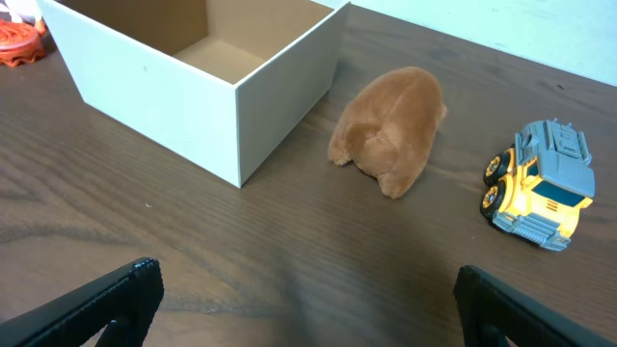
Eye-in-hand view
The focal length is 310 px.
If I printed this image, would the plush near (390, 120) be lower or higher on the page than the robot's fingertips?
higher
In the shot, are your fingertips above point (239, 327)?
yes
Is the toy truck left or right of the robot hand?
right
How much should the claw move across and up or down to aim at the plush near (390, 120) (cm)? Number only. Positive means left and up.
[-6.5, 0.7]
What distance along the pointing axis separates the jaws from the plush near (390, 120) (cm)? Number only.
16.6
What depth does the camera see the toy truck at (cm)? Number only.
23.8
